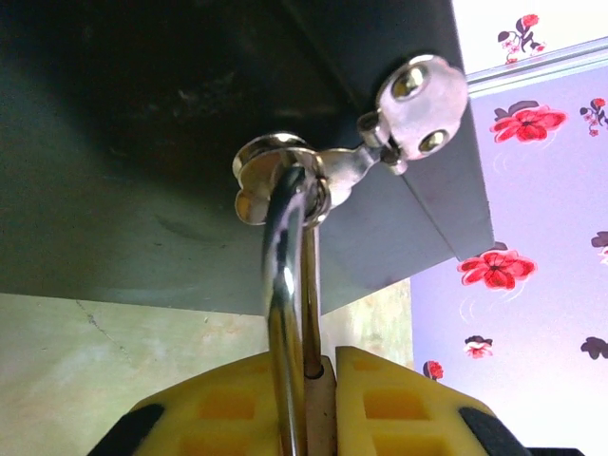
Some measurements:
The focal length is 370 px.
Which has the larger distance to the camera, the point at <506, 135> or the padlock at <283, 285>? Answer in a sentence. The point at <506, 135> is the farther one.
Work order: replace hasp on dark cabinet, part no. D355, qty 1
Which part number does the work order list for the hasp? The hasp is listed as part no. D355.
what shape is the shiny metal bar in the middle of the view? Curved, like a hook or U
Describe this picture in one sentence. A wrist or gripper camera looks at a shiny metal hasp and a curved metal shackle on a dark box-like surface, with yellow gripper fingers at the bottom and floral purple wallpaper to the right.
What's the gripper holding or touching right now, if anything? It seems to have a metal piece with a curved shackle, likely a padlock, between its yellow fingers.
Which is at less depth: the point at <48, 431> or the point at <521, 235>? Tell me briefly. The point at <48, 431>, it seems.
